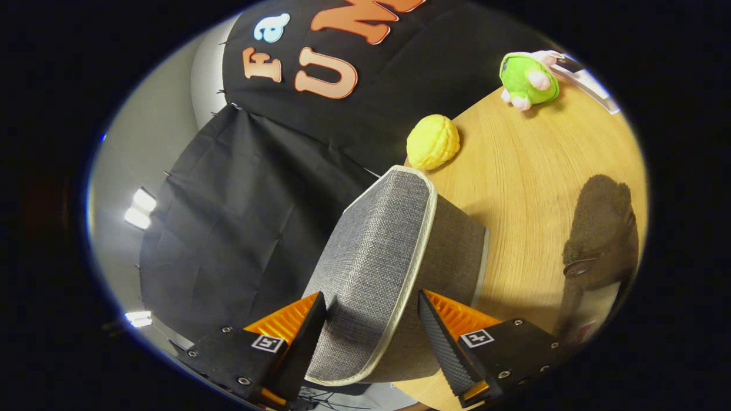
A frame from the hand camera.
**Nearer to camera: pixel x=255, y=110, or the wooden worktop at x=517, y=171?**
the wooden worktop at x=517, y=171

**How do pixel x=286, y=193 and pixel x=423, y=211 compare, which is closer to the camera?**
pixel x=423, y=211

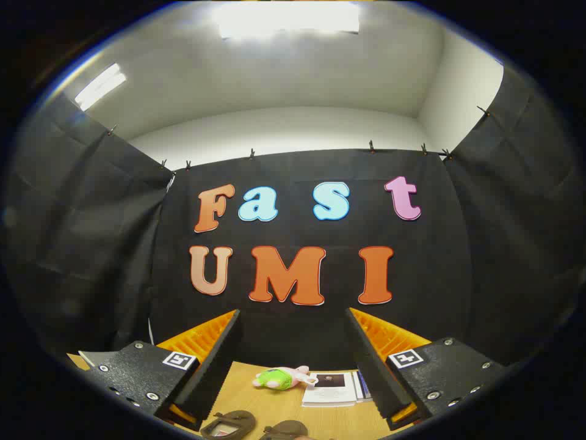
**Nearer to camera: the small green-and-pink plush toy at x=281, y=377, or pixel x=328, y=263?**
the small green-and-pink plush toy at x=281, y=377

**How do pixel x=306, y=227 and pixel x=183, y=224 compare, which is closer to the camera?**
pixel x=306, y=227

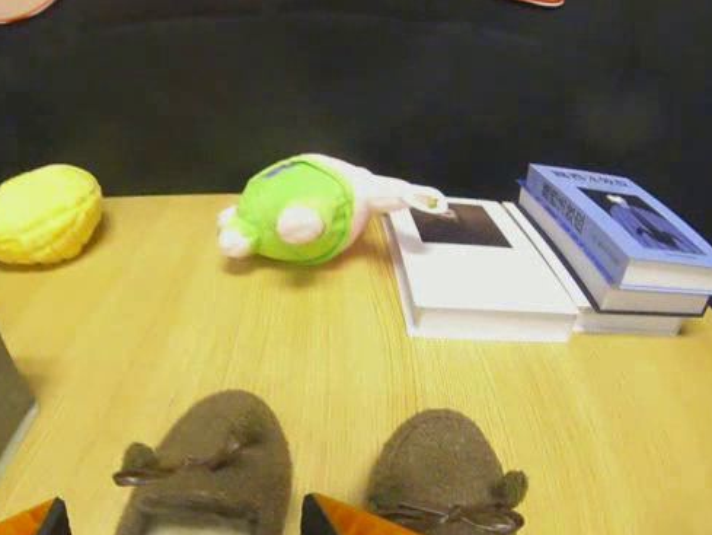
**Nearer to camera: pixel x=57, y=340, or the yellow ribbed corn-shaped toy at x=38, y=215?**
pixel x=57, y=340

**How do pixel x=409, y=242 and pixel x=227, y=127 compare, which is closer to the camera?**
pixel x=409, y=242

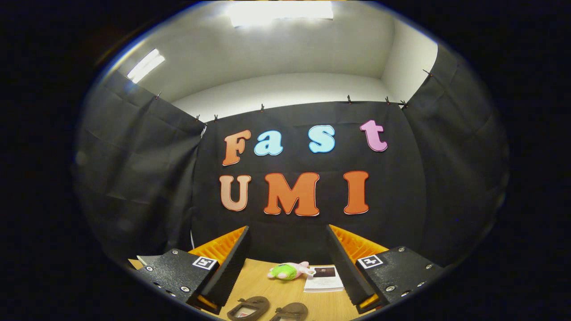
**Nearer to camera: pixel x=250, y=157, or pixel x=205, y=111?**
pixel x=250, y=157

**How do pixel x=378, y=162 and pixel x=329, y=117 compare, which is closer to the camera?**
pixel x=378, y=162

